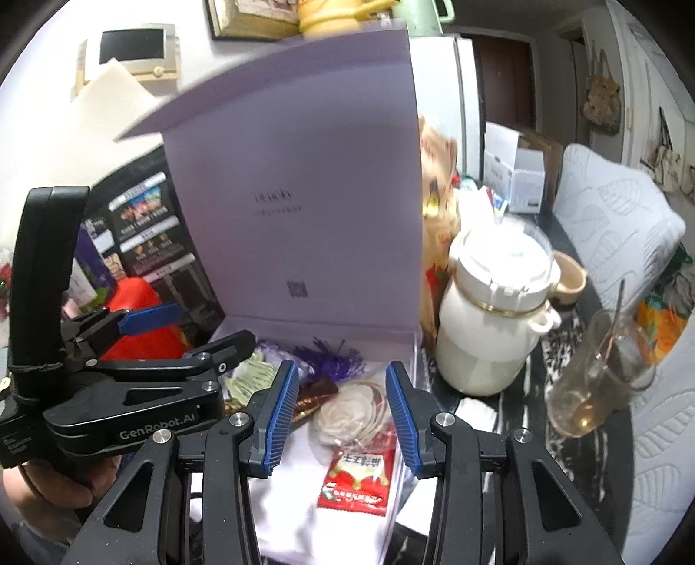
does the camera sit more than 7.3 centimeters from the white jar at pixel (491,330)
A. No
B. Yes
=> B
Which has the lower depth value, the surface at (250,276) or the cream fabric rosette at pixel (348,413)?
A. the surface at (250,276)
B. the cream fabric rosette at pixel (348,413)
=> B
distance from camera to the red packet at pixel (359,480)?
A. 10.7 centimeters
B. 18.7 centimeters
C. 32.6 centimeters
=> B
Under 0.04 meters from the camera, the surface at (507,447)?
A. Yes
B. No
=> B
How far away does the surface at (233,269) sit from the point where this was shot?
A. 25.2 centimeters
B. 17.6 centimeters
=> A
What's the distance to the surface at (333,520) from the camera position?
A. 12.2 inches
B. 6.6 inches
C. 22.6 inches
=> B
